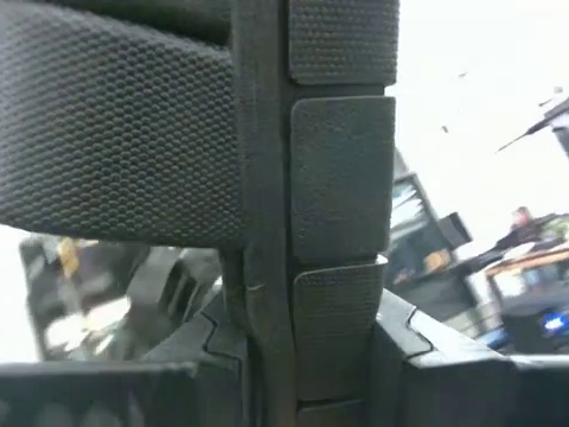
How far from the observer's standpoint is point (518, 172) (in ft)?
13.021

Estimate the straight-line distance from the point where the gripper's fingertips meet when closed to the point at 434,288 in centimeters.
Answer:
472.3

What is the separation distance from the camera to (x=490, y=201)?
4149mm

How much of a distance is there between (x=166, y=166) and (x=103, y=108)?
0.45 inches

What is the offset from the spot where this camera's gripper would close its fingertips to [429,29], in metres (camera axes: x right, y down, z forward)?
(1.172, -1.515, 3.043)

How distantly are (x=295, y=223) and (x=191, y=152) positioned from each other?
21 millimetres

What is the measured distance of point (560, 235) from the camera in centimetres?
342.8

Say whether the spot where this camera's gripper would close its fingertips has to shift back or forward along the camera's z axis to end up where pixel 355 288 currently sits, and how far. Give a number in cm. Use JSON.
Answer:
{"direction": "back", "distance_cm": 4.0}

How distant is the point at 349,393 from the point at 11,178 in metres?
0.068

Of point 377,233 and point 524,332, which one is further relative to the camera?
point 524,332

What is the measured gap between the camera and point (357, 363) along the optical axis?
75 mm

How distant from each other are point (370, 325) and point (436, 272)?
463.3 centimetres

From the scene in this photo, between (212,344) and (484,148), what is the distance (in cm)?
455.7

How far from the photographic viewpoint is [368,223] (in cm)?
6.8

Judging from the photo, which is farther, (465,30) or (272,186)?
(465,30)

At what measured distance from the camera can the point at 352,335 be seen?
2.85 inches

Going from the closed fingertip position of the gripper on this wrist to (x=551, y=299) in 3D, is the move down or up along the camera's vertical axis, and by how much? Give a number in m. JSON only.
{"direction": "down", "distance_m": 0.653}

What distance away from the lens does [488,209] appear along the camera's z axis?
4.174 m

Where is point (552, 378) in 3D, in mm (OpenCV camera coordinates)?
(24, 15, 36)

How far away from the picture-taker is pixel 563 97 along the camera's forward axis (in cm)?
379.6

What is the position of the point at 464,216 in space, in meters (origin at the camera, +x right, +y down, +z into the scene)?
(1.954, 0.032, 4.285)

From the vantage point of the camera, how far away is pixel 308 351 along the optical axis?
0.231 feet

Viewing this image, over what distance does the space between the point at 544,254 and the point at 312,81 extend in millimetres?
3772

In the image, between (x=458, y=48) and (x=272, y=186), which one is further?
(x=458, y=48)

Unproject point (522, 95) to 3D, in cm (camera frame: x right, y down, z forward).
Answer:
(231.0, -114.8, 381.7)
